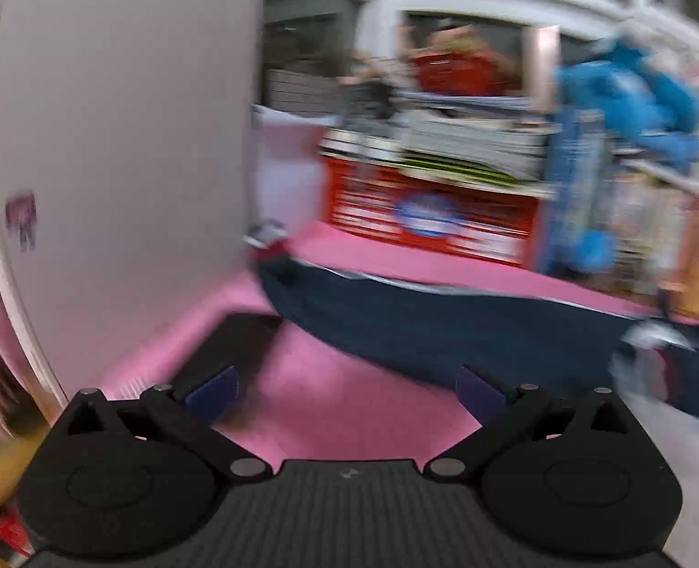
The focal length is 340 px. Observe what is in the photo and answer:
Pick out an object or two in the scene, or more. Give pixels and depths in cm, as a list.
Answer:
- navy sleeve (442, 327): 33.5 cm
- white wall (123, 173): 21.7 cm
- red crate (433, 214): 52.3 cm

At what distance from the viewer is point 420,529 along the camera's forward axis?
0.04 meters

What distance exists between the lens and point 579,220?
45.0cm

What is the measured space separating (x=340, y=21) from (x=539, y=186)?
55.6 cm

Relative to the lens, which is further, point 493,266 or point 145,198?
point 493,266

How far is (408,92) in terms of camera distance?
44.6 cm

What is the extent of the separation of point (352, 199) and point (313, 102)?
182 millimetres

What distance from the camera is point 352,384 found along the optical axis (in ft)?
0.90

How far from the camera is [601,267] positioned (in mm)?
426

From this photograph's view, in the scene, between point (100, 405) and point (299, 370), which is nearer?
point (100, 405)

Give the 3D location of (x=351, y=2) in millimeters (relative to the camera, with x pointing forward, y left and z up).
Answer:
(551, -3, 612)

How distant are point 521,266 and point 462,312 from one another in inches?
8.56

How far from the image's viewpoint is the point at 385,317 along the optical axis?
0.35 metres

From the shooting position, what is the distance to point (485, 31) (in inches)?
20.43

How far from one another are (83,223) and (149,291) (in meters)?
0.11

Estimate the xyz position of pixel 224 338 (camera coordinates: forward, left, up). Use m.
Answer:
(0.316, 0.123, -0.054)

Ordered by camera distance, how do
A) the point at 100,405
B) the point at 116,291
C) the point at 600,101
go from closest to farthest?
the point at 100,405
the point at 116,291
the point at 600,101

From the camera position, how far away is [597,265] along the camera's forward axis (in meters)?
0.43
